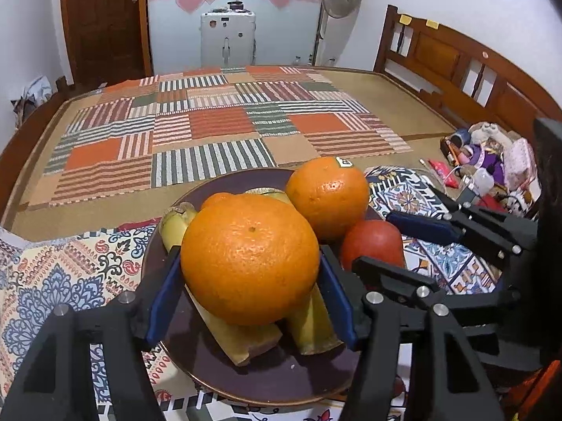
Does the width of the large orange exceed 3 cm? Return a boolean. true
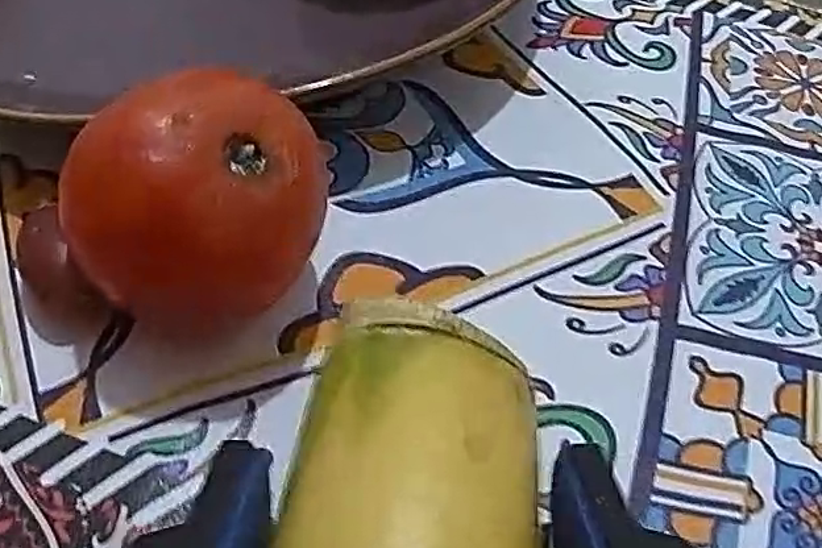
Does the width of the red fruit exceed 9.8 cm? Return a boolean. false
